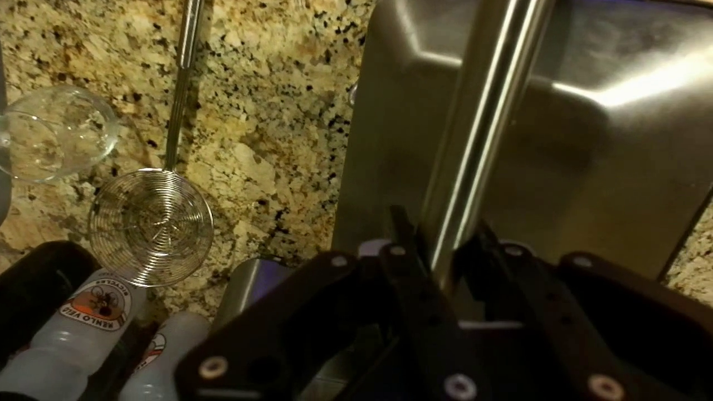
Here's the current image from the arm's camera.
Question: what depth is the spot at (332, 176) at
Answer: ~19.9 inches

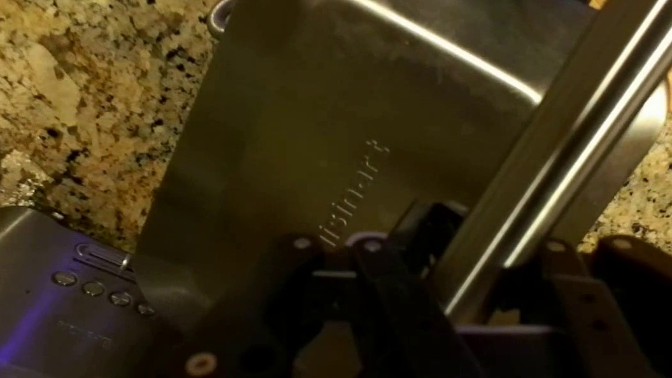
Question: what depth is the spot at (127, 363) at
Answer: ~14.5 inches

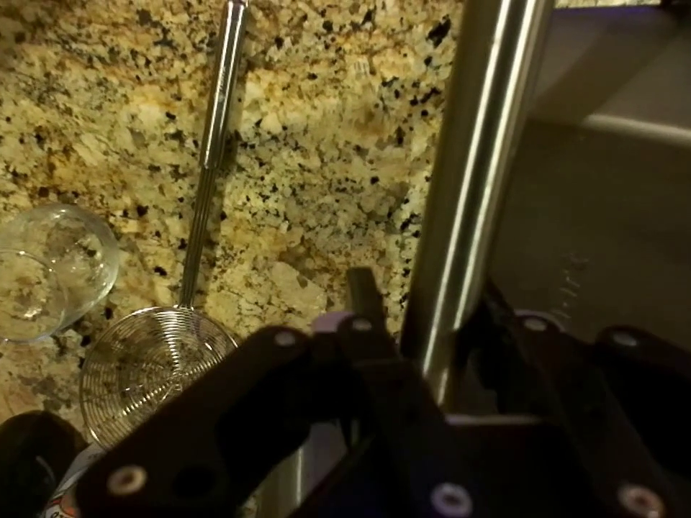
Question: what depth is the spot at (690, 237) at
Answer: ~8.2 inches

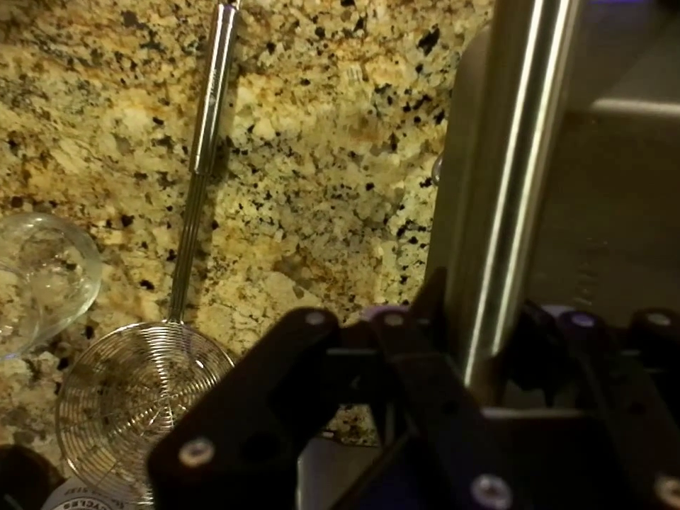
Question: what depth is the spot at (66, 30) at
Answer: ~14.7 inches

